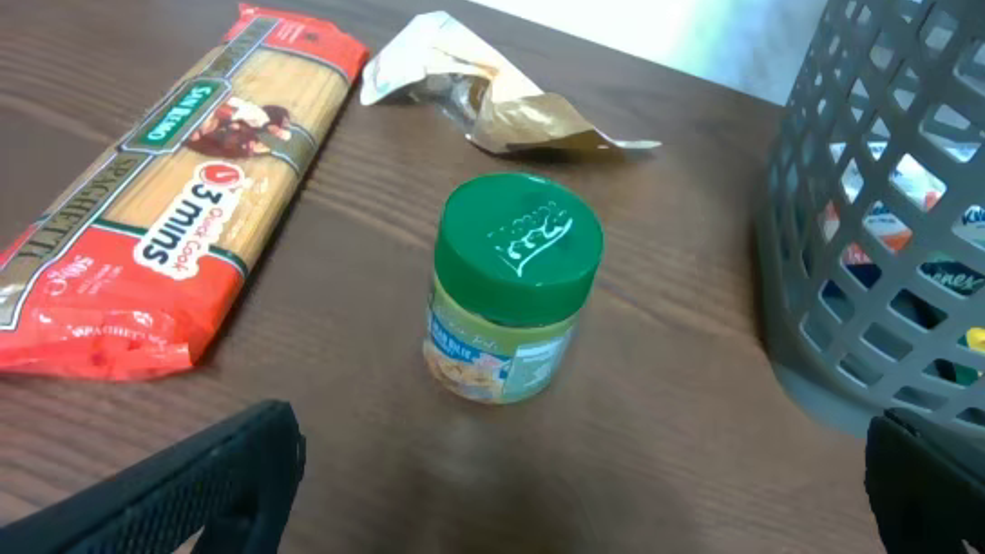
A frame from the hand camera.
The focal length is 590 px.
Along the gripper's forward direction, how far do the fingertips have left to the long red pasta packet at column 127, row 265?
13.2 cm

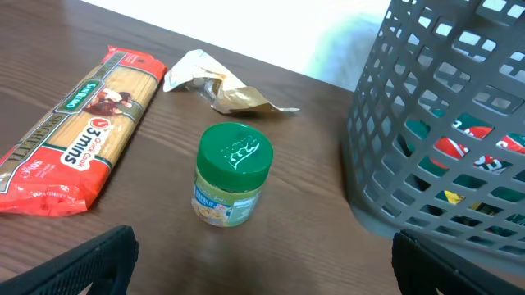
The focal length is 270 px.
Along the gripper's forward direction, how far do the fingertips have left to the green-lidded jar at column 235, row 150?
13.2 cm

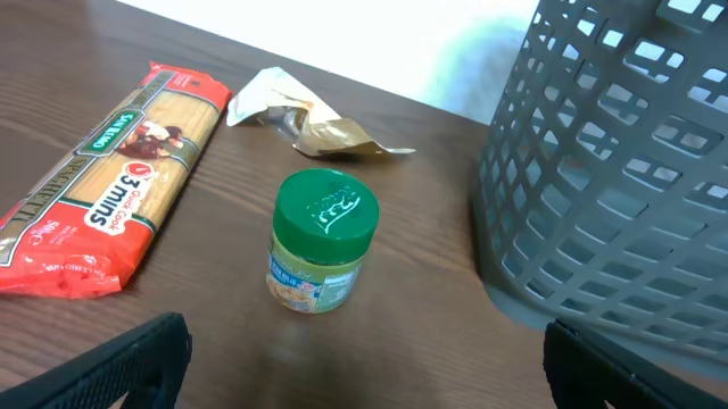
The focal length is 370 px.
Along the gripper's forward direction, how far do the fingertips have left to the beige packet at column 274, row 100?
34.4 cm

